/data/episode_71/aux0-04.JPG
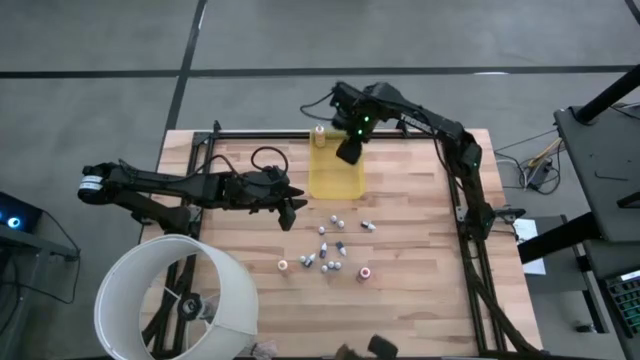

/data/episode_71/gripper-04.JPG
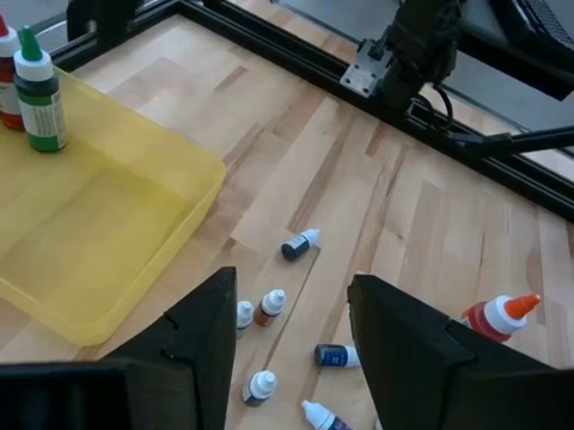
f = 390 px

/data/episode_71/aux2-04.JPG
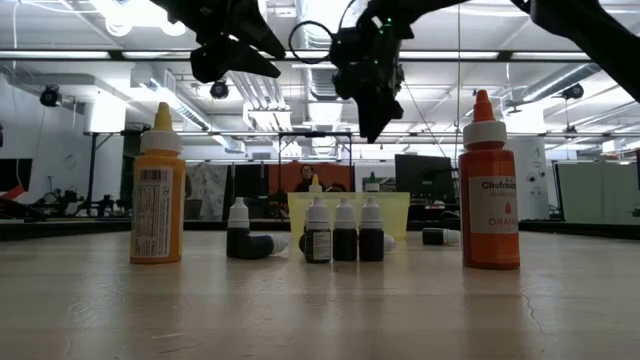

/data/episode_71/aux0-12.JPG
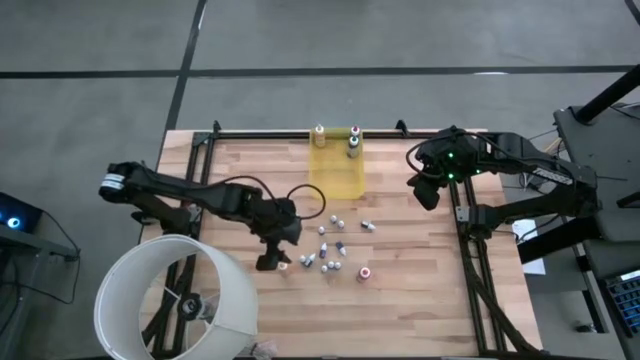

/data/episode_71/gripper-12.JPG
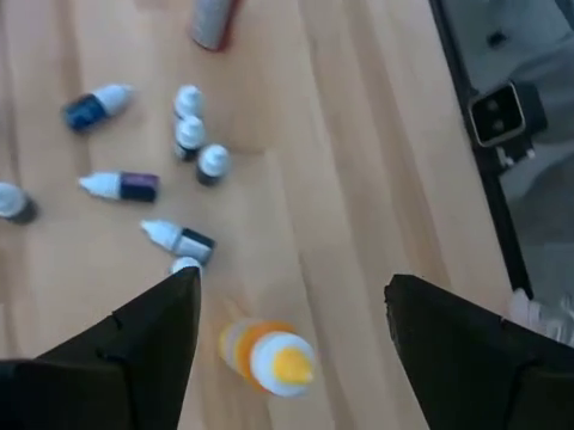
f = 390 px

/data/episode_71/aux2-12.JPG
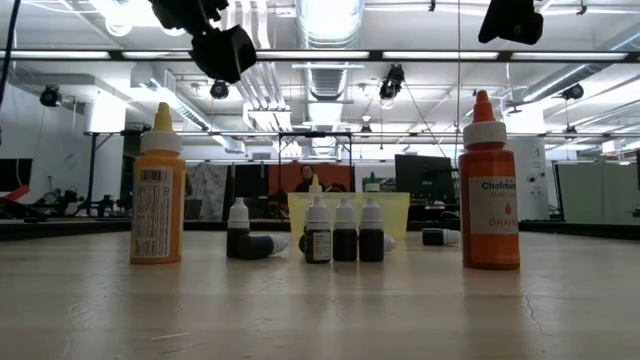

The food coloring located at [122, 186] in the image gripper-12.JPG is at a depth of 23.8 centimeters.
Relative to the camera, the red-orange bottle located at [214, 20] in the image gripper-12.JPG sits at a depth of 26.5 centimeters.
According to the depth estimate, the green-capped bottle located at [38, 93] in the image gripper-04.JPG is 31.8 centimeters from the camera.
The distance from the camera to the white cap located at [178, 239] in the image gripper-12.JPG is 24.3 centimeters.
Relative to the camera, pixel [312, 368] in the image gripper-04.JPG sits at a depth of 32.9 centimeters.
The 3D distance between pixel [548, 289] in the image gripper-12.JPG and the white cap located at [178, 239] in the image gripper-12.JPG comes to 31.1 centimeters.
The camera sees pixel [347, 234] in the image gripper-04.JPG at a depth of 43.4 centimeters.
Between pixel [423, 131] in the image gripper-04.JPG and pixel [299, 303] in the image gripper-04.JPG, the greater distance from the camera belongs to pixel [423, 131] in the image gripper-04.JPG.
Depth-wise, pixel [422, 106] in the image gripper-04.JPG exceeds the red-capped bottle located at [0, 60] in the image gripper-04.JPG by 30.2 centimeters.
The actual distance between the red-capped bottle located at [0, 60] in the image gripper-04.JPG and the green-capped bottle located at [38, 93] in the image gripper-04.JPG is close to 4.2 centimeters.
